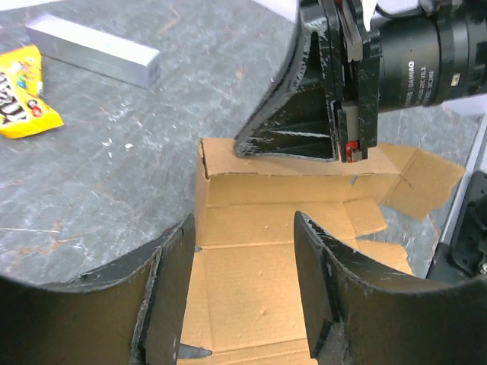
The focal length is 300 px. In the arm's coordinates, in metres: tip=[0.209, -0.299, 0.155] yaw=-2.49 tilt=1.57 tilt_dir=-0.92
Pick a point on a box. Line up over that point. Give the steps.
Box: at (244, 309)
Going straight down, the gripper lands at: (215, 310)
Gap right in the image ≈ 0.026 m
Gap up in the image ≈ 0.003 m
Image right, in the arm's axes = (cos(yaw), sin(yaw)) = (cos(-2.49), sin(-2.49)) = (-0.795, -0.606)
Image up, in the arm's axes = (-sin(yaw), cos(yaw)) = (0.606, -0.795)
Move = gap right × image right + gap up × image up = 0.026 × (-0.795, -0.606) + 0.003 × (0.606, -0.795) = (-0.019, -0.018) m
Target = tip + move = (0.209, -0.299) + (-0.019, -0.018) = (0.190, -0.317) m
Distance to move = √((-0.019)² + (-0.018)²) = 0.026 m
Lined up before moving (within 0.02 m)? 0.026 ≥ 0.02, so no
